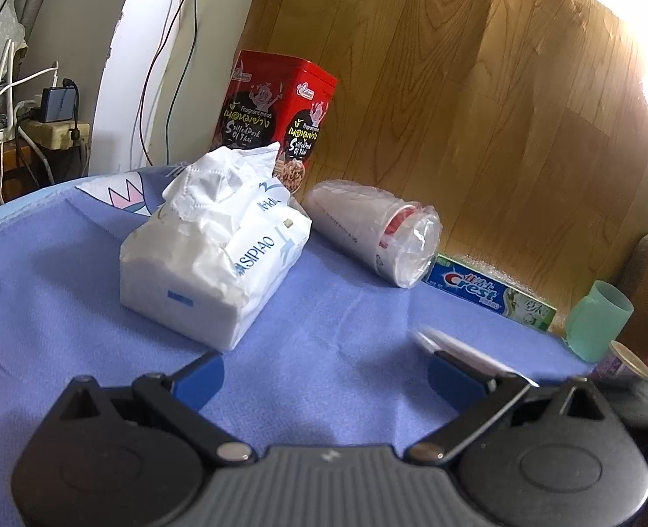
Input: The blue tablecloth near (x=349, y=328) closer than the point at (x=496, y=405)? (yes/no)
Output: No
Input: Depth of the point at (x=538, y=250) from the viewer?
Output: 41.3 cm
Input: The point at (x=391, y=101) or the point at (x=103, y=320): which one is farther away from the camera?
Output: The point at (x=391, y=101)
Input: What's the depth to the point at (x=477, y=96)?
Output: 36.7 cm
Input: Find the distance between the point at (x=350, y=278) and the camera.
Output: 31.1 cm
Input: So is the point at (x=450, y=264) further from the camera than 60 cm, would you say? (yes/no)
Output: No
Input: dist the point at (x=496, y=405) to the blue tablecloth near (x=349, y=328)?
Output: 16.5 cm
